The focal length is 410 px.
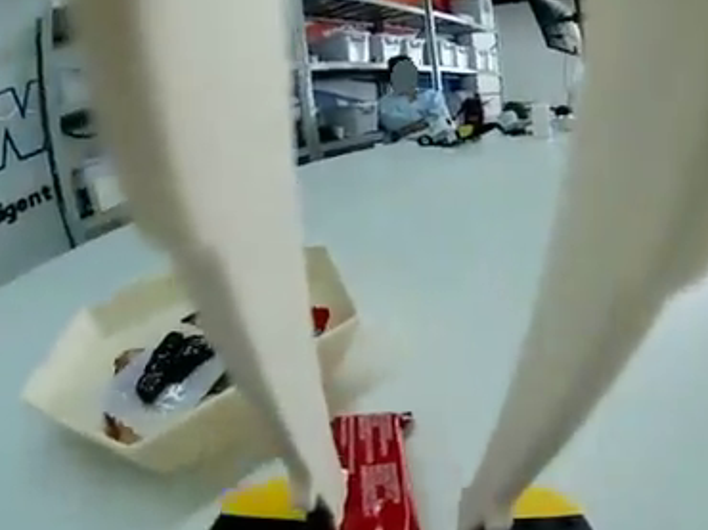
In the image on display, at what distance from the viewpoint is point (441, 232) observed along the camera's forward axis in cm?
38.3

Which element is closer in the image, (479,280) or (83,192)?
(479,280)

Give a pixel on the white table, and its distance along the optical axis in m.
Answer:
(697, 419), 0.116 m

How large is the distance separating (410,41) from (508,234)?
318.0cm

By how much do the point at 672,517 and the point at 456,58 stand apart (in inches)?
161.06

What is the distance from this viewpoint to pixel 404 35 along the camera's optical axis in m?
2.927

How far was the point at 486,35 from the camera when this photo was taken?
3803 millimetres

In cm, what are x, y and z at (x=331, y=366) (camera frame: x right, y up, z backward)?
(-1.0, -4.5, -17.8)

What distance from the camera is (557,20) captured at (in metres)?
1.549

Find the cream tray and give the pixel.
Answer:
[190, 372]

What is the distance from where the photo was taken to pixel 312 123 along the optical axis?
2.362 m

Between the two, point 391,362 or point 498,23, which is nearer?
point 391,362

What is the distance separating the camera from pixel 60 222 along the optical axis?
1.917 metres

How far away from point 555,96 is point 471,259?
4419mm

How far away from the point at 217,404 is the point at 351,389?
0.231ft

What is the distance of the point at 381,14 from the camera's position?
2.853 m

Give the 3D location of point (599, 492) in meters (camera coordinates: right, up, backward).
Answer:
(0.084, -0.078, -0.104)

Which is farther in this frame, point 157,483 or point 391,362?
point 391,362

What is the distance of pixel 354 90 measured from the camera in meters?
3.022

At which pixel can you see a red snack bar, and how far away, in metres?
(381,517), 0.094 metres
